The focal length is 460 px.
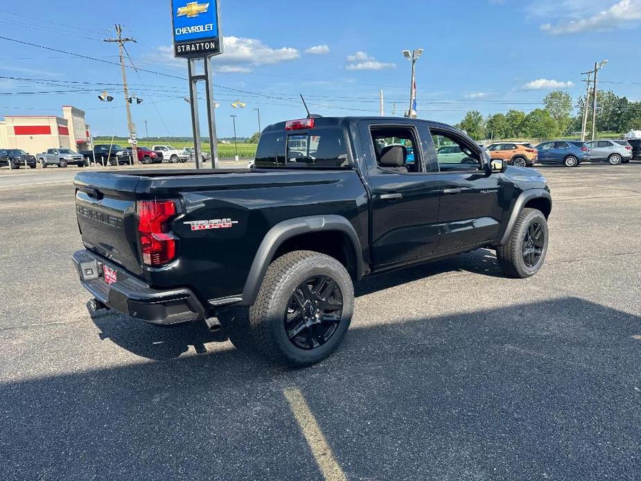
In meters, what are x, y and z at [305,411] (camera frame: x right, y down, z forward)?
(-0.09, 1.07, 2.87)

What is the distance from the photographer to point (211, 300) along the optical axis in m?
2.97

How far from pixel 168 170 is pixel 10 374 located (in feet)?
6.38

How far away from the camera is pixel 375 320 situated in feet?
14.0

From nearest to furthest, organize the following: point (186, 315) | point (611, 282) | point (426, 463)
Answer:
point (426, 463)
point (186, 315)
point (611, 282)

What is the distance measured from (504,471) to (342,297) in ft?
5.28

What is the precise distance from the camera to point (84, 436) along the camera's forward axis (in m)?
2.64

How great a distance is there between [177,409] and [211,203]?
52.2 inches

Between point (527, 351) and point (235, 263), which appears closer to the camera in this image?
point (235, 263)

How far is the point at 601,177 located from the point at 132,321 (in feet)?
70.9

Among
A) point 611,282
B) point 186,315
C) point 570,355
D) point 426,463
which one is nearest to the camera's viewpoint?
point 426,463

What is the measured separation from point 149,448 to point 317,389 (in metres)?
1.10

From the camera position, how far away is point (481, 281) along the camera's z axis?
543cm

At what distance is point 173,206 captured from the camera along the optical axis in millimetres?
2672

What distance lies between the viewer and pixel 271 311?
3.12 meters

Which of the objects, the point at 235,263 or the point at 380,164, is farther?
the point at 380,164

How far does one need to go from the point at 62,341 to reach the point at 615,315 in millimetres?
5019

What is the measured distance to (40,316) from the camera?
14.8 feet

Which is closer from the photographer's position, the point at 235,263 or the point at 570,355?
the point at 235,263

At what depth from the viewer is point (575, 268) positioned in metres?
5.98

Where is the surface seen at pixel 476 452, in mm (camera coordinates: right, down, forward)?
(836, 1139, 2451)

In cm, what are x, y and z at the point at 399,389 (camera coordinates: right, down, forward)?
(53, 100, 307)

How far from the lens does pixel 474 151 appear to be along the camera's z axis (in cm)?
489
